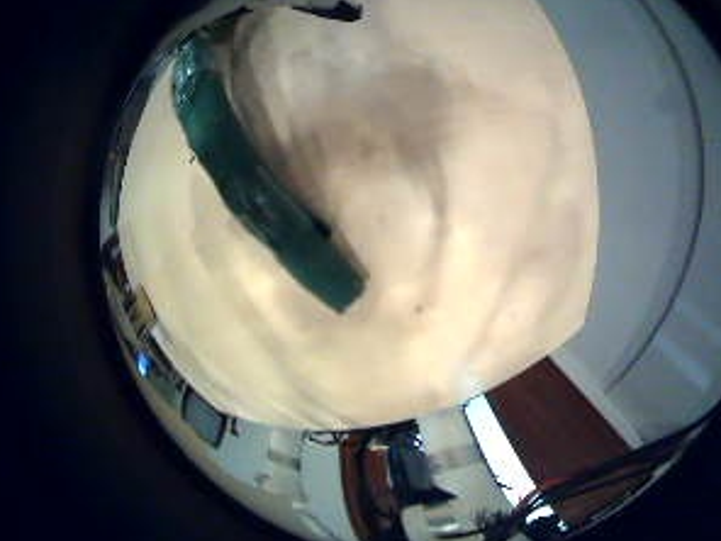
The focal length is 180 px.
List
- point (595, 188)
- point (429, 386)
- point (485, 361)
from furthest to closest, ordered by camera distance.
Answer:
point (429, 386)
point (485, 361)
point (595, 188)

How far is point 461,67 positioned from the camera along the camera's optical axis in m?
0.064

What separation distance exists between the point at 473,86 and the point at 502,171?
7.3 cm

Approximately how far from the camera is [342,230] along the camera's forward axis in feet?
0.451

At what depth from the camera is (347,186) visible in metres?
0.122

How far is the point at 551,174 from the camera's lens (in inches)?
3.35

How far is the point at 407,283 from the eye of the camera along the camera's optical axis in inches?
5.98

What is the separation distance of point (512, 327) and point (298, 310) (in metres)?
0.236

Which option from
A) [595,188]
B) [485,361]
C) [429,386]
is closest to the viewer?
[595,188]

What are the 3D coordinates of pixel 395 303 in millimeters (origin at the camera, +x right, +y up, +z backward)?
(30, -29, -162)

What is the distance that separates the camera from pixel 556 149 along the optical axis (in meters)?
0.073

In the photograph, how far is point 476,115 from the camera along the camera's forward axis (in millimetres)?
81

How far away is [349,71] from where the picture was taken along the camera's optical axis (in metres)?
0.084

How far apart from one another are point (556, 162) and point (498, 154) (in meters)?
0.072

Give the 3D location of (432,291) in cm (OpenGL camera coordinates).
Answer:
(6.1, -2.0, -15.3)

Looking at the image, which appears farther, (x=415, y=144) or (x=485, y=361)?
(x=485, y=361)

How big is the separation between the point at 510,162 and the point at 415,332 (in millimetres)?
180

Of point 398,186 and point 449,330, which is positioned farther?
point 449,330

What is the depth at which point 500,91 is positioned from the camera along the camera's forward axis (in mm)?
65

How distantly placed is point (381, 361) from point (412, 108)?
0.240 m

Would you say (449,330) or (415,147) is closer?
(415,147)

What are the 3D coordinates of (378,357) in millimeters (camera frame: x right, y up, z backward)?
(15, -95, -199)

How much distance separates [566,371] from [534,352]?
3.106ft
